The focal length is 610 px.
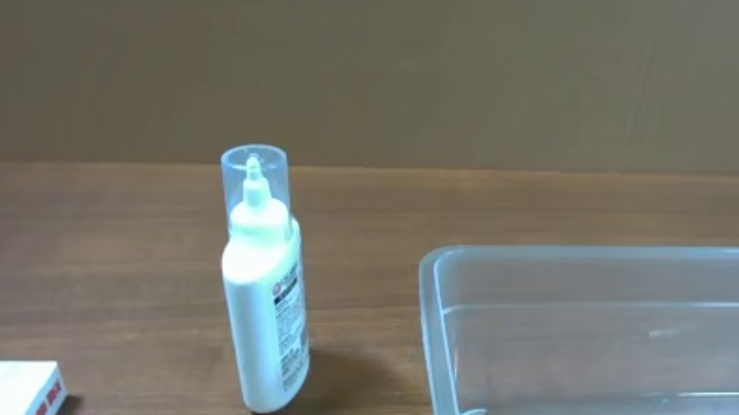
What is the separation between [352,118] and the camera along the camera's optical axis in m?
0.611

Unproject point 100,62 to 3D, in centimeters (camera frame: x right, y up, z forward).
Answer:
(-24.4, 13.2, 59.7)

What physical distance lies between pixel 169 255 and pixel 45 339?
110 millimetres

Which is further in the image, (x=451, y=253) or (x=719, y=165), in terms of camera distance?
(x=719, y=165)

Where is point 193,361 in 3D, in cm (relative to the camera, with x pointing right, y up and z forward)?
(-10.4, -9.3, 37.3)

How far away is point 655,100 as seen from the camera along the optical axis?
586 mm

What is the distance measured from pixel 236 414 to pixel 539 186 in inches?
14.97

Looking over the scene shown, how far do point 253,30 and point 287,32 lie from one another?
30 mm

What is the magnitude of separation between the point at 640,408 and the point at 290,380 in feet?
0.648

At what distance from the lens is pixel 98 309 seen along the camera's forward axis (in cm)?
42.3

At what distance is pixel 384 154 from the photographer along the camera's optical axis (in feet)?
2.057

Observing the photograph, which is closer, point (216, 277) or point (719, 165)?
point (216, 277)

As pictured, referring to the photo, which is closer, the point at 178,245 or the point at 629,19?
the point at 178,245

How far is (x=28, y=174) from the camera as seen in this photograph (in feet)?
2.032

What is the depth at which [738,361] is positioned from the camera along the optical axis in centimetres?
31.9

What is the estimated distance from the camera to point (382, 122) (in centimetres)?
61.2

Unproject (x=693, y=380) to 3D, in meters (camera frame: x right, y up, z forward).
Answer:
(0.188, -0.101, 0.328)

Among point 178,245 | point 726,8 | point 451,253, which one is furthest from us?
point 726,8

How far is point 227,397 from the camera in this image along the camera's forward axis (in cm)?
34.4

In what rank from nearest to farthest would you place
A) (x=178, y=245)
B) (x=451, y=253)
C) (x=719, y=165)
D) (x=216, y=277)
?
1. (x=451, y=253)
2. (x=216, y=277)
3. (x=178, y=245)
4. (x=719, y=165)

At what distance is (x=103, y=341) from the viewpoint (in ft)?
1.286

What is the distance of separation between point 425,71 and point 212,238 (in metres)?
0.249

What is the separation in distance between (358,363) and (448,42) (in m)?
0.331
